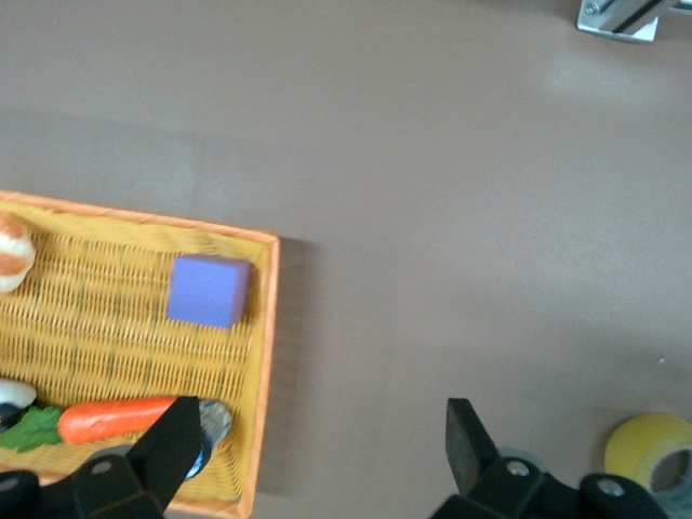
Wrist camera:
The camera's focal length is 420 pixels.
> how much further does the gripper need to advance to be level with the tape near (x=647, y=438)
24.4 centimeters.
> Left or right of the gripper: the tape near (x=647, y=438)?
Right.
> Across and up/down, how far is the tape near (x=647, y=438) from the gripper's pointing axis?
31.0 centimeters right and 13.5 centimeters down.
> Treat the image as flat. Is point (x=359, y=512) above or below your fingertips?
Below.
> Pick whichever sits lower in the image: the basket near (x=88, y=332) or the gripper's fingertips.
The gripper's fingertips.
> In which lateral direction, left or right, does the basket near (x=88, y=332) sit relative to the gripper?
Left.
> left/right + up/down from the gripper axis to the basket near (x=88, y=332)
28.0 centimeters left and 4.0 centimeters down.
